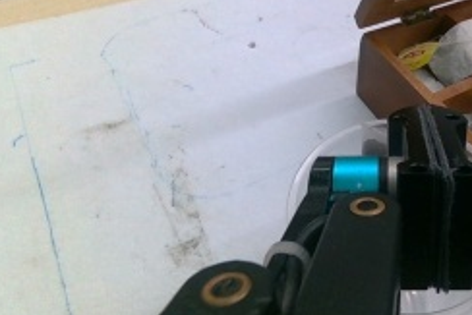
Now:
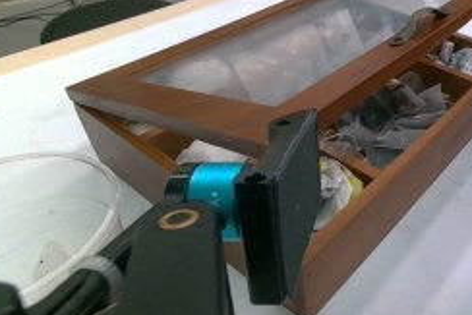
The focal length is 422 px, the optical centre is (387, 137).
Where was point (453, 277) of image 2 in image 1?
out of view
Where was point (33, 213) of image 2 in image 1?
hidden
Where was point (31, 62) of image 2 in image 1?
out of view
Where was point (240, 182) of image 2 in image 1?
on the gripper
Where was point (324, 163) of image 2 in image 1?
out of view
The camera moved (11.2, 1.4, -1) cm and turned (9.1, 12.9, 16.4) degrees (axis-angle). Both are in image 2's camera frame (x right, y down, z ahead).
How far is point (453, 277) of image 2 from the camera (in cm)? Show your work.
Same point in image 1: out of view, so can't triangulate
Depth by eye ≈ 23.9 cm
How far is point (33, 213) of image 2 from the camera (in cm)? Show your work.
Same point in image 1: hidden, so can't triangulate
Depth by eye ≈ 16.4 cm
